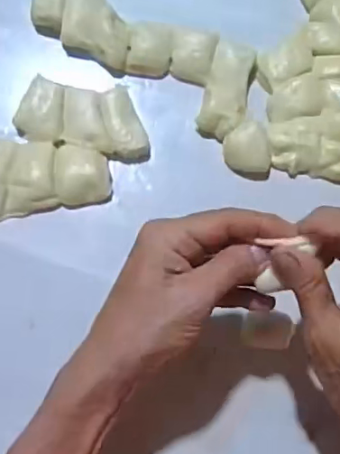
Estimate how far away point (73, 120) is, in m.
0.425
